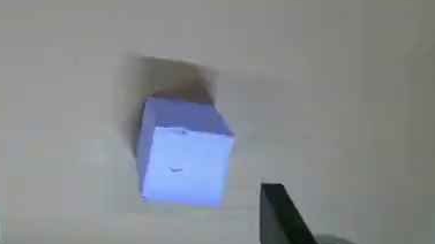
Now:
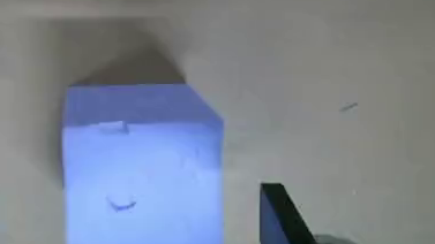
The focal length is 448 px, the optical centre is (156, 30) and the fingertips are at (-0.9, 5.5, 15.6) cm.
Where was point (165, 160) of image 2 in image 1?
[203, 152]
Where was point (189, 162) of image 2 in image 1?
[215, 155]
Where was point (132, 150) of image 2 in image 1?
[188, 143]
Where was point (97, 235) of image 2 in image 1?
[164, 181]
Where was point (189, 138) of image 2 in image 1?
[214, 142]
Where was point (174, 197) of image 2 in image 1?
[205, 170]
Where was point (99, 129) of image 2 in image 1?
[171, 130]
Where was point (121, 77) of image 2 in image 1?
[178, 95]
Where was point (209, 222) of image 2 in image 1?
[222, 185]
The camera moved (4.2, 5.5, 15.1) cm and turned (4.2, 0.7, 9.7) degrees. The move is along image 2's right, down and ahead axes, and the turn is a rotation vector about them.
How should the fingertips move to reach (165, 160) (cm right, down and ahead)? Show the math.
In image 1: (203, 152)
Lens distortion: small
With the camera's turn undone = (203, 152) rotated by (-4.2, -0.7, -9.7) degrees = (222, 178)
Shift in x = 222 - 165 = 57 px
Pixels from centre = 222 - 156 = 66 px
Depth = (focal length * move right - pixels from centre * move ahead) / shift = (448 * 4.2 - 66 * 15.1) / 57 = (1881.6 - 996.6) / 57 = 885 / 57 = 15.5 cm
Right of the camera = (x - centre x) * depth / focal length = (165 - 156) * 15.5 / 448 = 0.3 cm
Down from the camera = (y - centre y) * depth / focal length = (160 - 30) * 15.5 / 448 = 4.5 cm
From the fingertips = (right, down, depth) - fingertips = (0.3, 4.5, 15.5) - (-0.9, 5.5, 15.6) = (1.2, -1.0, -0.1) cm
Between the fingers? yes
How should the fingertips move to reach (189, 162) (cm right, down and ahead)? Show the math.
In image 1: (215, 155)
Lens distortion: small
With the camera's turn undone = (215, 155) rotated by (-4.2, -0.7, -9.7) degrees = (234, 179)
Shift in x = 234 - 189 = 45 px
Pixels from centre = 234 - 156 = 78 px
Depth = (focal length * move right - pixels from centre * move ahead) / shift = (448 * 4.2 - 78 * 15.1) / 45 = (1881.6 - 1177.8) / 45 = 703.8 / 45 = 15.6 cm
Right of the camera = (x - centre x) * depth / focal length = (189 - 156) * 15.6 / 448 = 1.1 cm
Down from the camera = (y - centre y) * depth / focal length = (162 - 30) * 15.6 / 448 = 4.6 cm
From the fingertips = (right, down, depth) - fingertips = (1.1, 4.6, 15.6) - (-0.9, 5.5, 15.6) = (2.0, -0.9, 0.0) cm
Between the fingers? maybe
